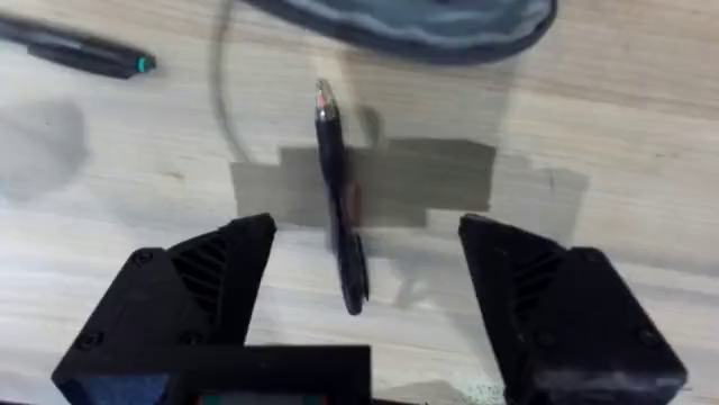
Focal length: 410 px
What's the depth to point (676,273) (m)? No need to be exact. Leave out the unit. 0.24
Depth reading at point (80,261) (m)? No need to be exact. Leave out the unit. 0.26
Which is at less depth: point (482,187) or point (443,388)? point (482,187)
camera to point (174,216) longer than camera to point (497,125)? True or false? True
Camera distance of point (249,97) (m)? No need to be exact. Leave out the unit. 0.20
How far would I have to move to get from point (249,97) to point (676,273) in a straight line (m)? No need to be exact. Leave out the unit. 0.26
For the log: distance between point (443,388) and point (174,216) (m)? No need to be exact. Leave out the unit. 0.22
